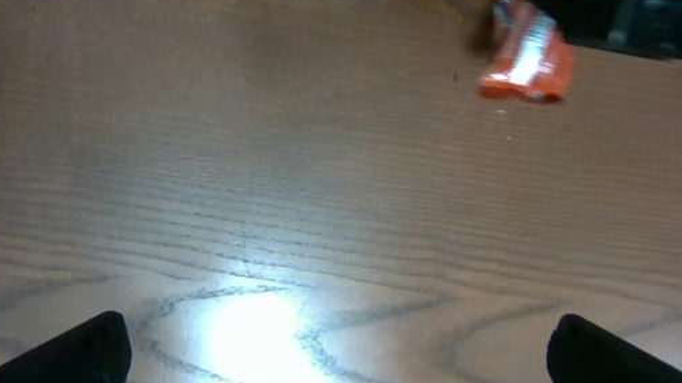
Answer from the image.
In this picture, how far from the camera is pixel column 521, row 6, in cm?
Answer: 24.2 cm
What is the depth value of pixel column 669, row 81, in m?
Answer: 0.294 m
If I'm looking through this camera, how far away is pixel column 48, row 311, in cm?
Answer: 26.4 cm
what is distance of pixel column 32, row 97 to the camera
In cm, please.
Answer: 23.8 cm
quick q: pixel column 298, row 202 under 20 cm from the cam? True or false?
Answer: False
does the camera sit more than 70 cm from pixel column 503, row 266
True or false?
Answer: False
